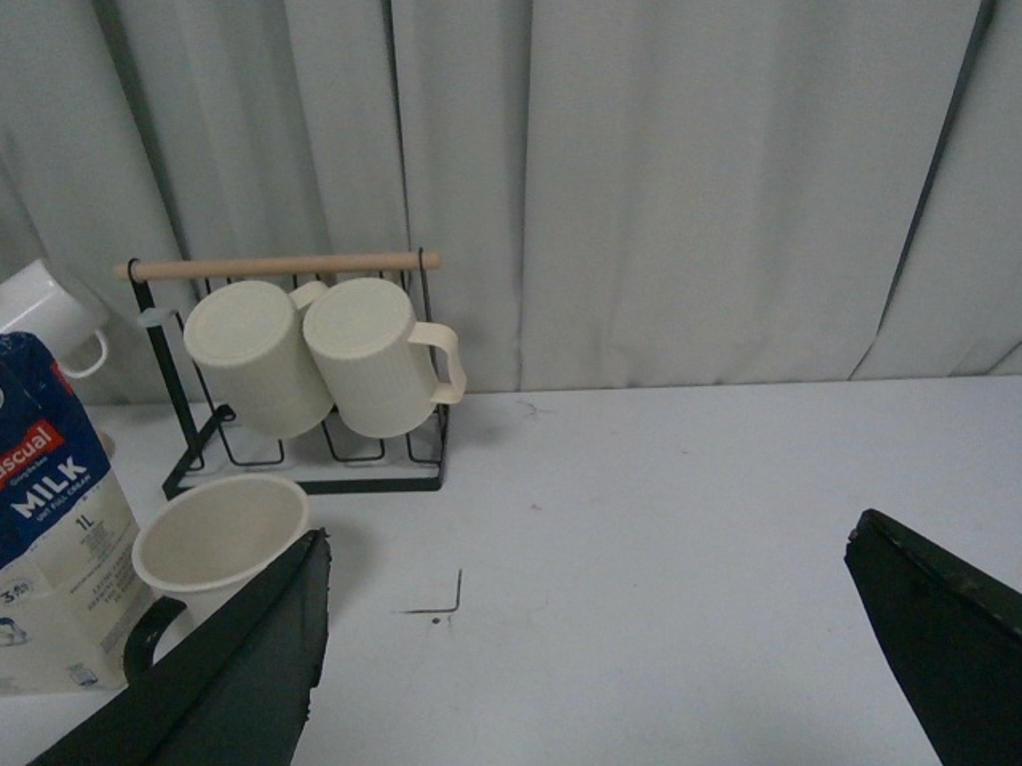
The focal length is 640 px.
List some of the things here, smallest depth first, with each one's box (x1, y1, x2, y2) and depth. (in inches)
1. milk carton: [0, 334, 153, 696]; 12.7 in
2. white mug: [133, 474, 310, 626]; 15.4 in
3. white mug: [303, 278, 466, 439]; 16.3 in
4. white mug: [184, 281, 334, 439]; 16.3 in
5. white mug: [0, 260, 109, 378]; 18.2 in
6. black wire dish rack: [117, 249, 449, 499]; 21.1 in

